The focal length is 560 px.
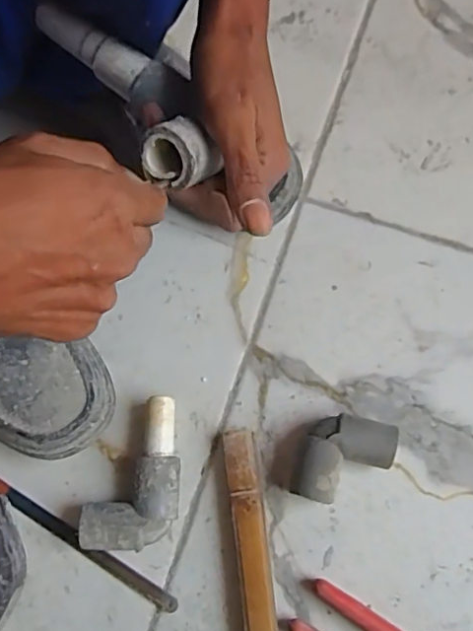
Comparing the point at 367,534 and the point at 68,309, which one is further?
the point at 367,534

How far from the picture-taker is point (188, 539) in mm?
411

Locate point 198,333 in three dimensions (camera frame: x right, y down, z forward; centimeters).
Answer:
(-3.0, 1.6, 45.3)

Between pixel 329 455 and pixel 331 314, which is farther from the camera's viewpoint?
pixel 331 314

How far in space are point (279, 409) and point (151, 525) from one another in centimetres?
12.9

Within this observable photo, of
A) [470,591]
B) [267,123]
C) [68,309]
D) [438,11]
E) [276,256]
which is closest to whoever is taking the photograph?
[68,309]

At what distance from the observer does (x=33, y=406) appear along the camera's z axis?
15.42 inches

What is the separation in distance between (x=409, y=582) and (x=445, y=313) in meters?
0.209

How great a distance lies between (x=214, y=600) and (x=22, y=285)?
29.4 centimetres

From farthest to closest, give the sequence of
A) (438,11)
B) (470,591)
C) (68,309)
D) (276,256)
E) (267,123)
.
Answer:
(438,11) > (276,256) > (470,591) > (267,123) > (68,309)

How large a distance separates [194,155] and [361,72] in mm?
292

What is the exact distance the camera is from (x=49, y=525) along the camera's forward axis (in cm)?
41.8

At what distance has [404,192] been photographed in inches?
18.82

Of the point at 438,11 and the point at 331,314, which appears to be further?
the point at 438,11

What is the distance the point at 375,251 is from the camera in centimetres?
46.5

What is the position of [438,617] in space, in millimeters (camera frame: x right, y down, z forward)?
(147, 220, 387)

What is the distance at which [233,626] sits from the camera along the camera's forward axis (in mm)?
393

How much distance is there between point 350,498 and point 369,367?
0.336 ft

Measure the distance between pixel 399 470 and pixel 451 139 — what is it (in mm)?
284

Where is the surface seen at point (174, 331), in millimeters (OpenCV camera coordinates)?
(-49, 14, 454)

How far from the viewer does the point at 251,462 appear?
1.342 ft

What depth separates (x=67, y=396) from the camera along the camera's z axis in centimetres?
39.3

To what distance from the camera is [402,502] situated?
1.347ft
